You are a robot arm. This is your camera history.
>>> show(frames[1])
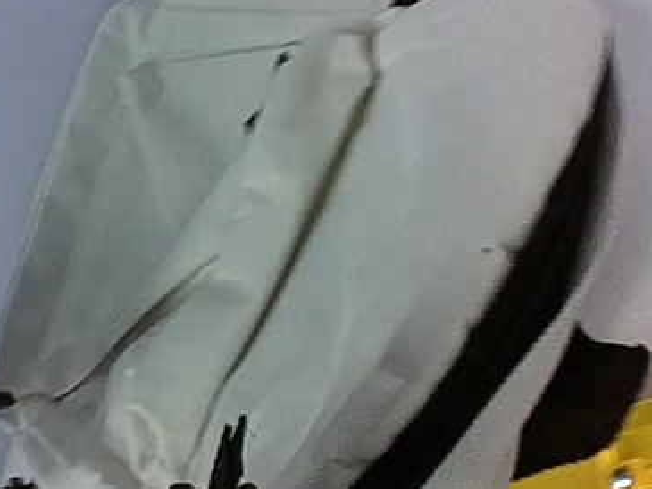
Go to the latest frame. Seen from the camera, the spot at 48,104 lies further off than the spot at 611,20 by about 0.37 m.
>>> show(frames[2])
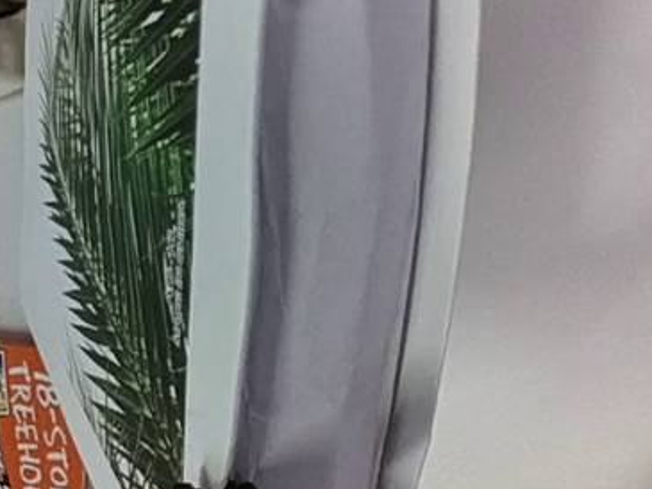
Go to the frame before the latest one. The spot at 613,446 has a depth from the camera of 0.19 m.
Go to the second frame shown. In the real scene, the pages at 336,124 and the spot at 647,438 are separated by 0.27 m, point to point.
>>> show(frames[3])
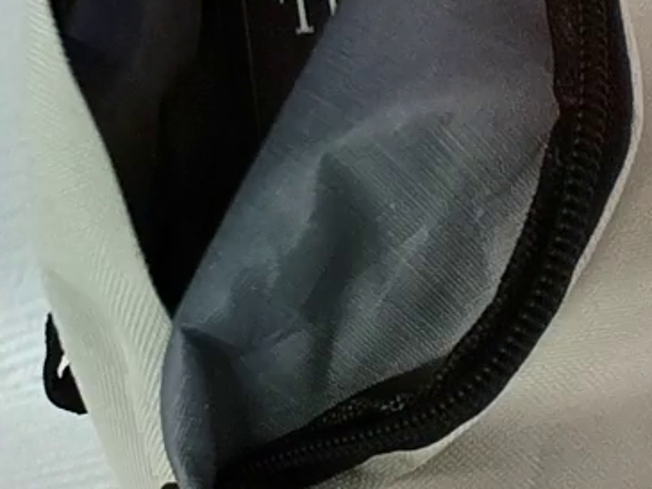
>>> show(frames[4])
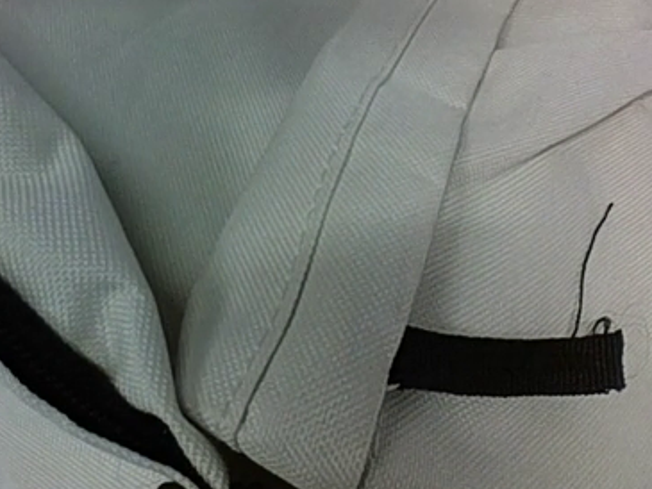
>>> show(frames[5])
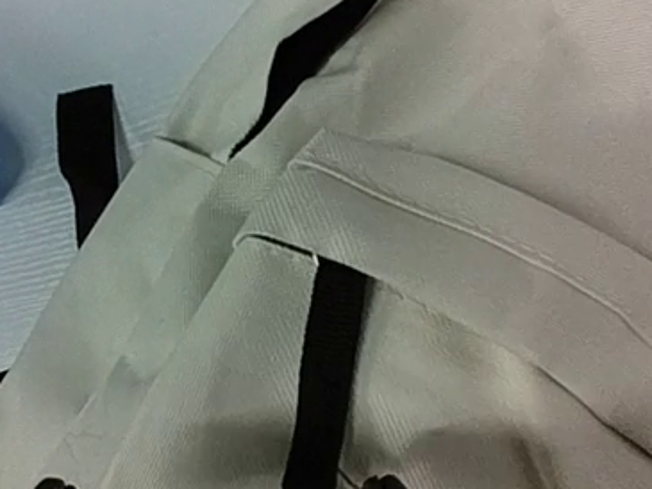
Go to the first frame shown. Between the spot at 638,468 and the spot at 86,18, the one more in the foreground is the spot at 638,468.
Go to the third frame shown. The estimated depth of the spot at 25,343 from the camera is 0.20 m.
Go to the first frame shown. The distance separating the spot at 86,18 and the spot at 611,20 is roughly 0.56 m.
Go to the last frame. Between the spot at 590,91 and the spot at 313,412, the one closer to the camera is the spot at 313,412.
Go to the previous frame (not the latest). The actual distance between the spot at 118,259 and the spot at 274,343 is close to 0.03 m.
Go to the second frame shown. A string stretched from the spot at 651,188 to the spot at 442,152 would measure 0.23 m.
